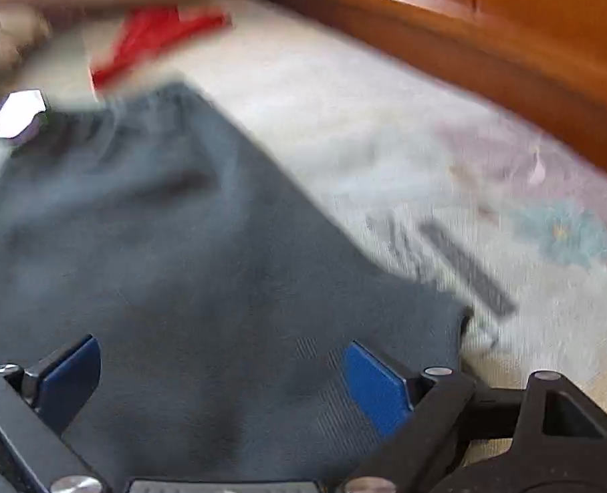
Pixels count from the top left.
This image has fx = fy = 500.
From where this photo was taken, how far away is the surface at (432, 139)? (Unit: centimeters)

Around 35.0 cm

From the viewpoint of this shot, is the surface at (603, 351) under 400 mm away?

Yes

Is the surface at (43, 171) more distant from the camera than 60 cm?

No

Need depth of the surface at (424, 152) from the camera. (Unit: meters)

Around 0.334 m

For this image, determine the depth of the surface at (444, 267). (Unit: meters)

Around 0.234 m

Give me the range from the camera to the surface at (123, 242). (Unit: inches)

Around 9.0 in

